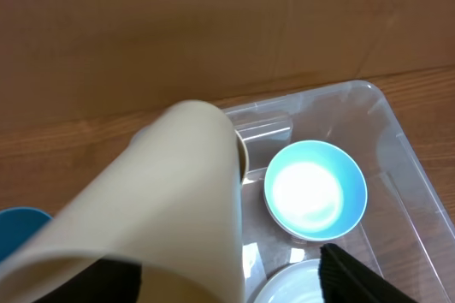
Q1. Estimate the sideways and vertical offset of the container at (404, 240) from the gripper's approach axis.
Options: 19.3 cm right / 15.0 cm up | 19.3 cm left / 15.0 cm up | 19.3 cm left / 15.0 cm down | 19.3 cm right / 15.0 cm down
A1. 19.3 cm right / 15.0 cm down

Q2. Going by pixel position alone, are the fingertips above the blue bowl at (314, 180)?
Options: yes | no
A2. no

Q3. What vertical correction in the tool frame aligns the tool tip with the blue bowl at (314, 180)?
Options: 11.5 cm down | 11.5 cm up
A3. 11.5 cm down

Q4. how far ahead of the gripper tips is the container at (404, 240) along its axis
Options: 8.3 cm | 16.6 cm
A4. 16.6 cm

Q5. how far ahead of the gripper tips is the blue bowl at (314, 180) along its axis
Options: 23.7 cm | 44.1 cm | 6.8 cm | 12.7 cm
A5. 23.7 cm

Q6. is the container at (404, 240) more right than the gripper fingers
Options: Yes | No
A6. Yes

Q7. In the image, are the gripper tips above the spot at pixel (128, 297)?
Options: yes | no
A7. yes

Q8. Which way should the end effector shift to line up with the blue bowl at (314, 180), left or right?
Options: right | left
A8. right

